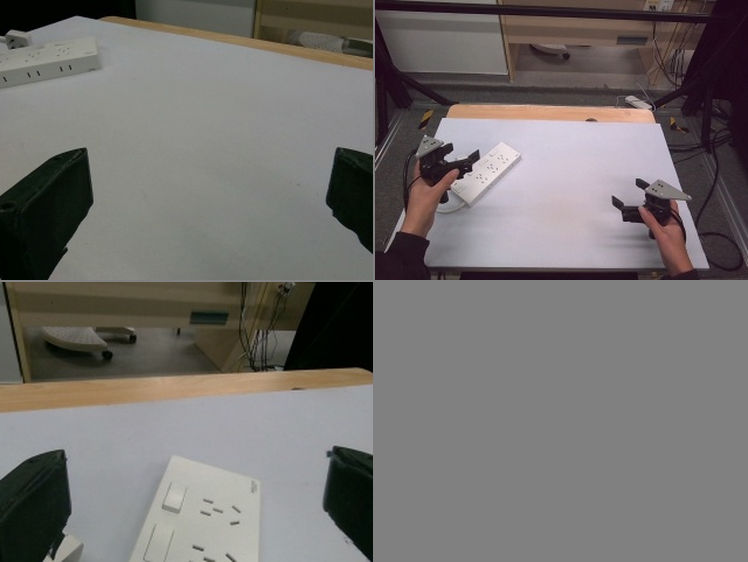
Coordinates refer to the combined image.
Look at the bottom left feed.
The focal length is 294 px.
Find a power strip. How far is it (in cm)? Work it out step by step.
Location: (197, 542)
Edges: (141, 531), (258, 534)
Span in pixels = sqrt((258 - 141)^2 + (534 - 531)^2) = 117 px
True span: about 8.9 cm
Distance from the camera = focal length * true span / span in pixels = 294 * 8.9 / 117 = 22.4 cm
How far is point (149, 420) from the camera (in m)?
0.349
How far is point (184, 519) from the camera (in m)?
0.221
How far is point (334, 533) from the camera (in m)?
0.263
